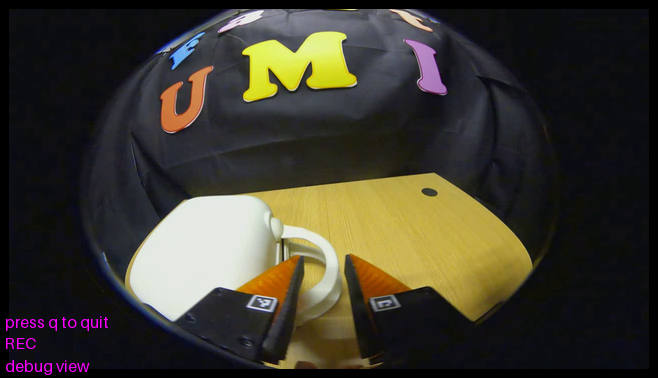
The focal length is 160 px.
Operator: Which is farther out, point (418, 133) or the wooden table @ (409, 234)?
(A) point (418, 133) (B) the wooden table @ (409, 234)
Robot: A
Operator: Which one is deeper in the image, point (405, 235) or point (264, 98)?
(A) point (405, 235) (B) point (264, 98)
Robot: B
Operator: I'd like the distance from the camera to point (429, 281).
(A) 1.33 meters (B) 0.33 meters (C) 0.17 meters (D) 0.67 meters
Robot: C
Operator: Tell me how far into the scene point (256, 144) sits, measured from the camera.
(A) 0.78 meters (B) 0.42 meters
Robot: B
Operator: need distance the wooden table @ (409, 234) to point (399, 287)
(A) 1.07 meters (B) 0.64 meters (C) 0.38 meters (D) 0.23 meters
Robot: D
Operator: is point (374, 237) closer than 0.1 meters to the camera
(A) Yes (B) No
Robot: B
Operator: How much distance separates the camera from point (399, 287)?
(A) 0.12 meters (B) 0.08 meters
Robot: B
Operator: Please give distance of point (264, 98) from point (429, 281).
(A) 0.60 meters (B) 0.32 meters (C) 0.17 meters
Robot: A
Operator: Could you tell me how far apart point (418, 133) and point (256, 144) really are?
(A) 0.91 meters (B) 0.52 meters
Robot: B
